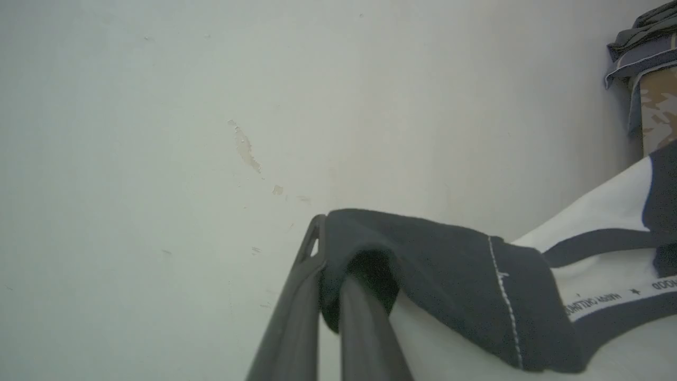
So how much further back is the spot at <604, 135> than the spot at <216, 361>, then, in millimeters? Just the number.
213

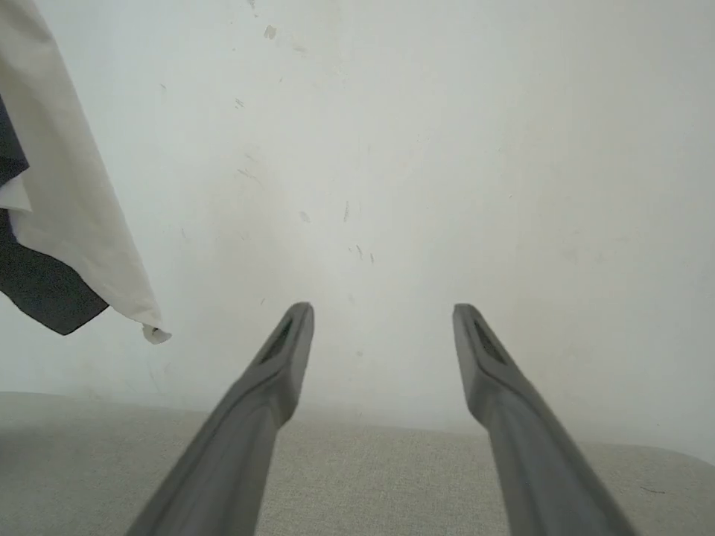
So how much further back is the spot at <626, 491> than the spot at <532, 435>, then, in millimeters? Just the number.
265

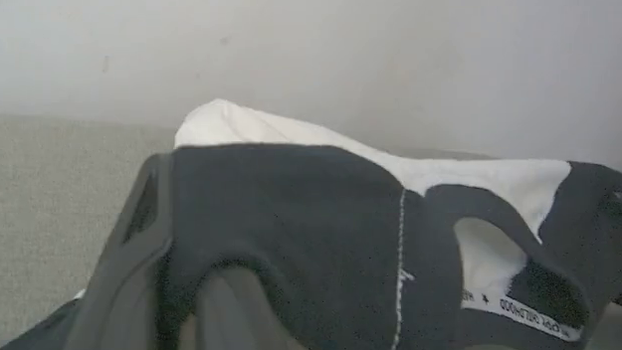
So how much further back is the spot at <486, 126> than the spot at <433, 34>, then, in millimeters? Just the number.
180

